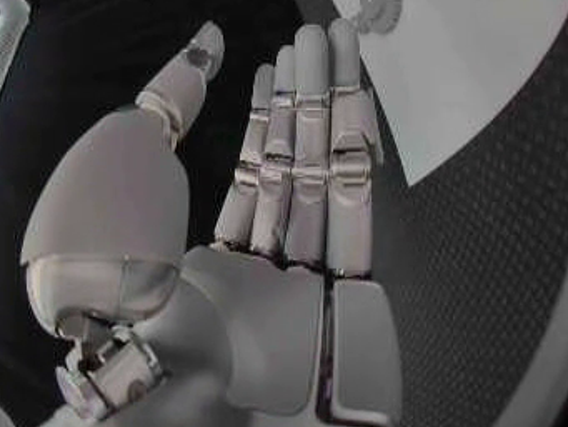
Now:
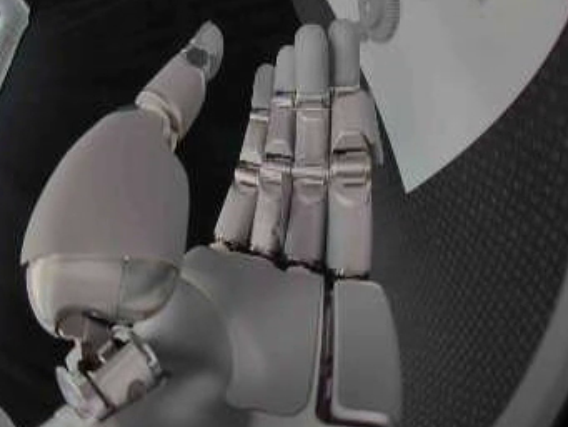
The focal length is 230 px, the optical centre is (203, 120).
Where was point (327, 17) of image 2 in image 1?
[328, 12]
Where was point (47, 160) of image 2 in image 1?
[48, 159]
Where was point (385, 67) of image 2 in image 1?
[387, 60]
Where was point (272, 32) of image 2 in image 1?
[273, 28]
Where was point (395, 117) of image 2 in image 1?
[398, 110]
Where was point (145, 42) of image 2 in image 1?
[146, 39]
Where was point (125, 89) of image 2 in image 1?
[126, 87]
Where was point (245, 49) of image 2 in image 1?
[245, 46]
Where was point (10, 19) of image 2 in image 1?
[11, 17]
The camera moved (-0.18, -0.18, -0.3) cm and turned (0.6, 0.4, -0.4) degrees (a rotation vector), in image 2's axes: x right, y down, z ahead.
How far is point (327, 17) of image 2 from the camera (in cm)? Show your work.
In image 1: (328, 12)
Lens distortion: too large to triangulate
Depth ≈ 27.8 cm
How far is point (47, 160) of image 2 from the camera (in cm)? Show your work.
In image 1: (48, 159)
Lens distortion: too large to triangulate
Depth ≈ 72.9 cm
